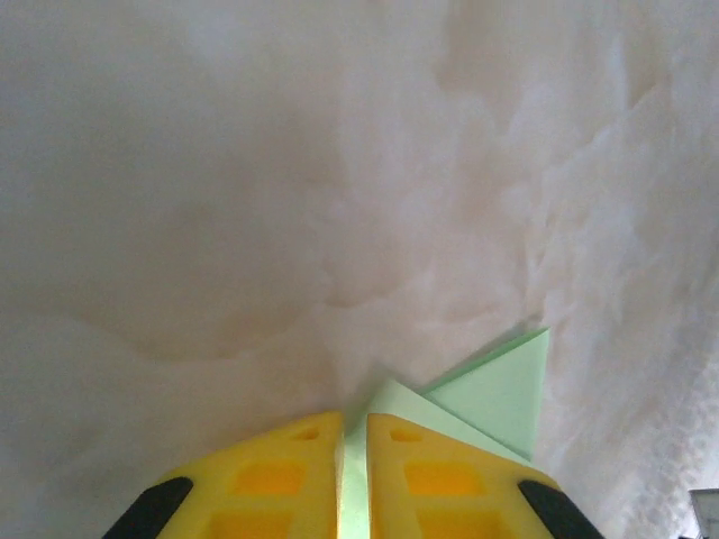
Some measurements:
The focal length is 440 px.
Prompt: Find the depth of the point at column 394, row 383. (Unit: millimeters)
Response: 106

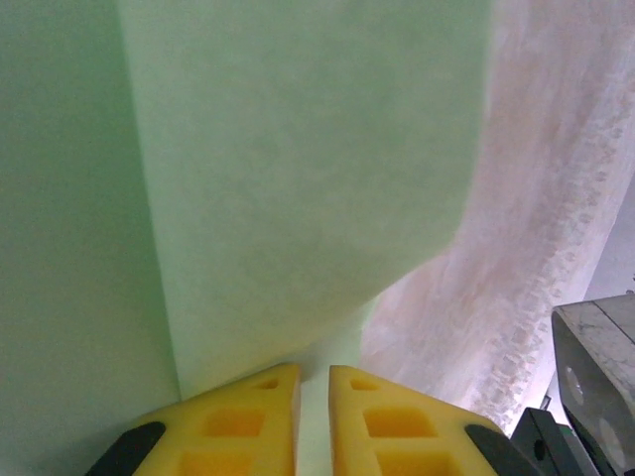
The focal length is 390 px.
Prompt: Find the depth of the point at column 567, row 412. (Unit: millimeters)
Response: 119

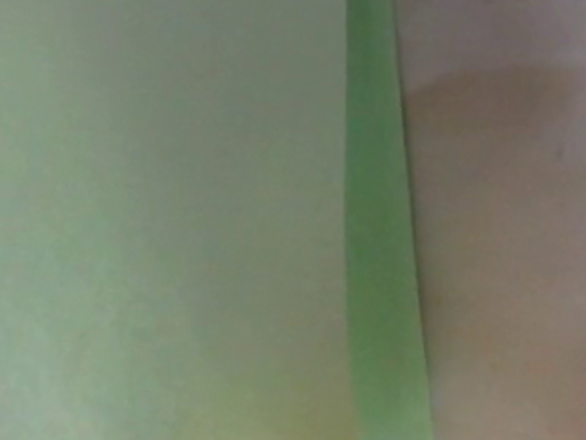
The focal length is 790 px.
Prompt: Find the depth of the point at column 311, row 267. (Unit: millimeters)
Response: 88

